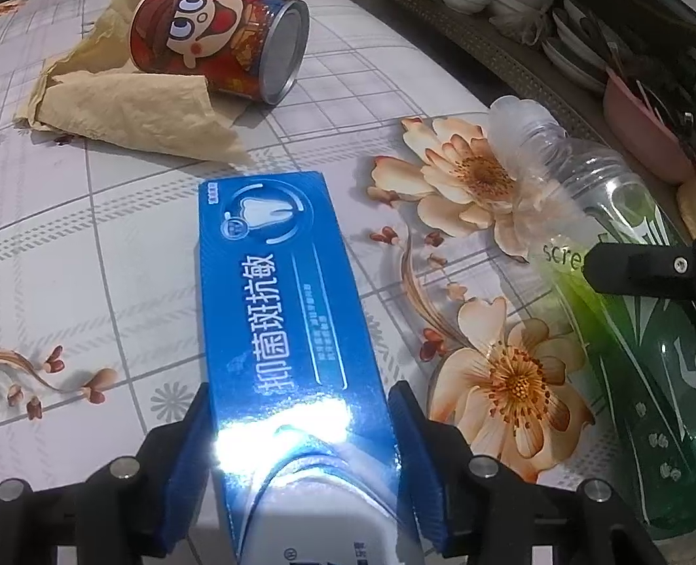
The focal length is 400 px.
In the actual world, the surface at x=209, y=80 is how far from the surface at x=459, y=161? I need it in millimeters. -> 148 millimetres
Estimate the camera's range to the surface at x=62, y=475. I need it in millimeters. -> 100 millimetres
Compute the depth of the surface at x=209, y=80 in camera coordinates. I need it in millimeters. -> 188 millimetres
